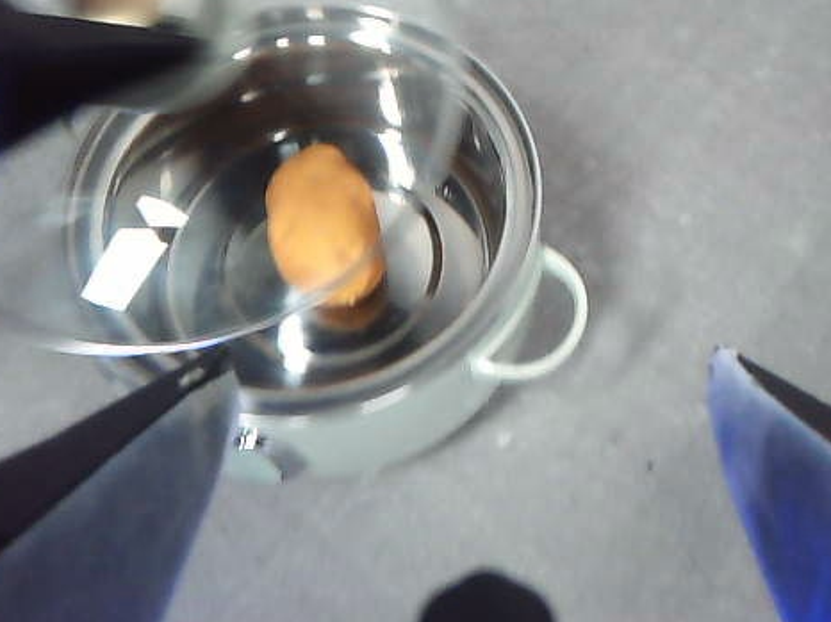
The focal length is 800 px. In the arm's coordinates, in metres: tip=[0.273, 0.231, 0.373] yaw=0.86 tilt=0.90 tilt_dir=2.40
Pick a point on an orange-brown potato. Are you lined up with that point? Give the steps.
Orange-brown potato: at (323, 227)
Where the gripper would land if lowered vertically: (439, 589)
Gap right in the image ≈ -0.067 m
Gap up in the image ≈ 0.162 m
Image right, in the arm's axes = (cos(yaw), sin(yaw)) = (cos(0.86), sin(0.86)) = (0.652, 0.758)
Image up, in the arm's axes = (-sin(yaw), cos(yaw)) = (-0.758, 0.652)
Move = gap right × image right + gap up × image up = -0.067 × (0.652, 0.758) + 0.162 × (-0.758, 0.652) = (-0.166, 0.055) m
Target = tip + move = (0.273, 0.231) + (-0.166, 0.055) = (0.107, 0.286) m
Distance to move = √((-0.166)² + 0.055²) = 0.175 m
Lined up (within 0.02 m)? 0.175 ≥ 0.02, so no
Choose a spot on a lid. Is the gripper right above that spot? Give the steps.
Lid: at (252, 204)
Where the gripper would land if lowered vertically: (439, 589)
Gap right in the image ≈ -0.120 m
Gap up in the image ≈ 0.205 m
Image right, in the arm's axes = (cos(yaw), sin(yaw)) = (cos(0.86), sin(0.86)) = (0.652, 0.758)
Image up, in the arm's axes = (-sin(yaw), cos(yaw)) = (-0.758, 0.652)
Move = gap right × image right + gap up × image up = -0.120 × (0.652, 0.758) + 0.205 × (-0.758, 0.652) = (-0.234, 0.043) m
Target = tip + move = (0.273, 0.231) + (-0.234, 0.043) = (0.039, 0.274) m
Distance to move = √((-0.234)² + 0.043²) = 0.238 m
Lined up (within 0.02 m)? 0.238 ≥ 0.02, so no
